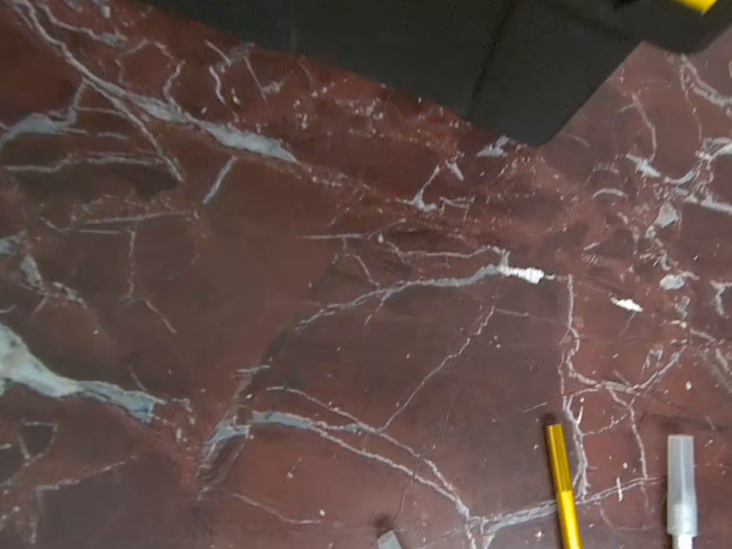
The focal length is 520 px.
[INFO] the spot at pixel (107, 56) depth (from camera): 23 centimeters.
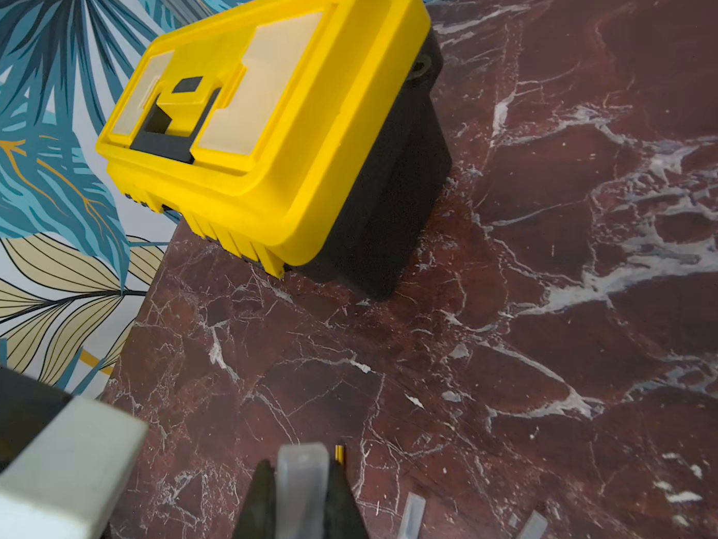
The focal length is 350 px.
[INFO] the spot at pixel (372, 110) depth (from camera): 21 centimeters.
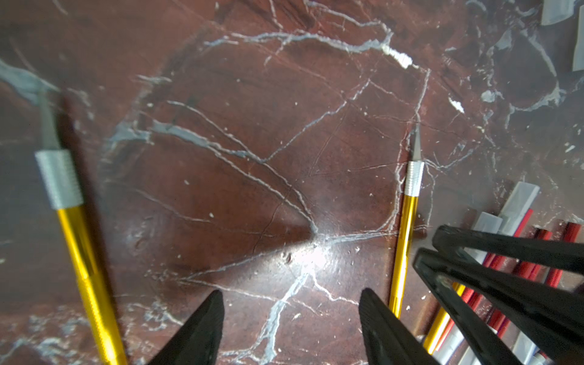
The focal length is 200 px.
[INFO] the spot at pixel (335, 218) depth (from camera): 12 centimeters.
